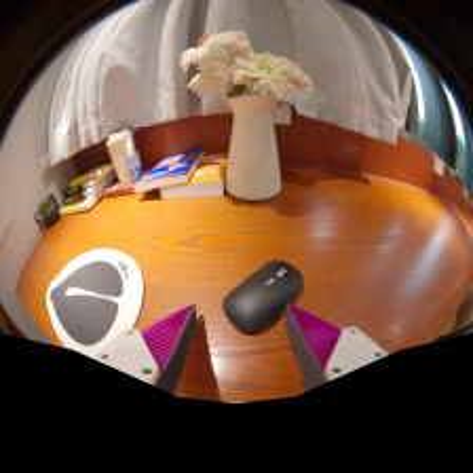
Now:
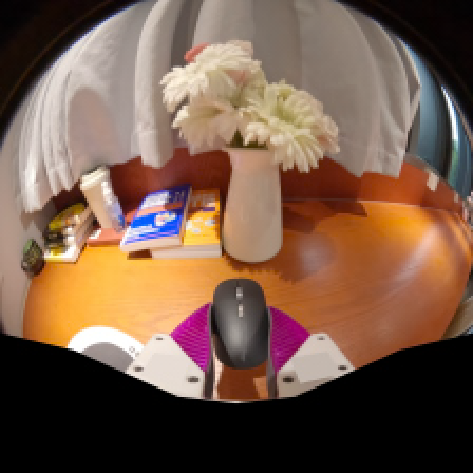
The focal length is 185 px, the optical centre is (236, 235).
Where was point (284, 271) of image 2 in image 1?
[281, 208]
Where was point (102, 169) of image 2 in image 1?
[127, 130]
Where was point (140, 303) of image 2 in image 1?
[142, 228]
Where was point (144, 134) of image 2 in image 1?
[165, 96]
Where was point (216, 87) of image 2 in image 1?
[214, 53]
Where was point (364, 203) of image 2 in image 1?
[369, 177]
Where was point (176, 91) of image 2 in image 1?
[188, 57]
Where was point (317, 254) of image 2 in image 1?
[316, 201]
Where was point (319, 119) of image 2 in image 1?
[290, 68]
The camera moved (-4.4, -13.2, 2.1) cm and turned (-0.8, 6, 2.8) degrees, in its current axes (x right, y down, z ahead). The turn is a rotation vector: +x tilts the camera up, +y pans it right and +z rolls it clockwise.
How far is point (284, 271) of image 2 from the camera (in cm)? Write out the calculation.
In image 1: (281, 208)
Lens distortion: small
With the camera's turn undone = (281, 208) rotated by (0.8, -6, -2.8) degrees = (260, 204)
Disparity in y = 204 - 271 = -67 px
Pixels from centre = 204 - 235 = -31 px
Depth = (focal length * move down - pixels from centre * move ahead) / disparity = (185 * (-13.2) - (-31) * 2.1) / (-67) = (-2442 - (-65.1)) / (-67) = -2376.9 / (-67) = 35.5 cm
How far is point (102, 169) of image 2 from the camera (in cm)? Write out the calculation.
In image 1: (127, 130)
Lens distortion: too large to triangulate
Depth ≈ 33.1 cm
